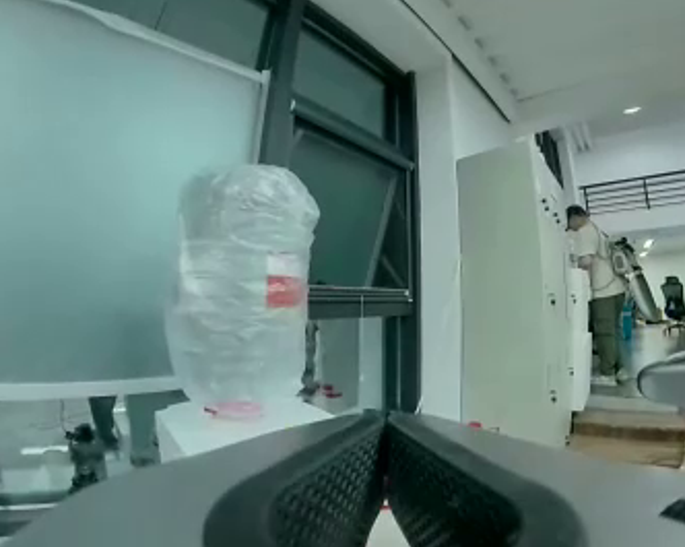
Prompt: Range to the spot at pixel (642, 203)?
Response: 5.09 m

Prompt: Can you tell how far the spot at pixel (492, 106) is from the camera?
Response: 2.22 m

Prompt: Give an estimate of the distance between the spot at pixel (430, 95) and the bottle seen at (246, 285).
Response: 1.85 m

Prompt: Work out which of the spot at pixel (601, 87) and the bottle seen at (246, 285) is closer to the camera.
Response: The bottle seen at (246, 285)

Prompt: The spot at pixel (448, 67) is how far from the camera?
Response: 1.69 m

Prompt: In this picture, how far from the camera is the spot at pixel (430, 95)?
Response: 1.78 m

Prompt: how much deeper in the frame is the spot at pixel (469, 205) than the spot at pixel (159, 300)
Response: 0.55 m

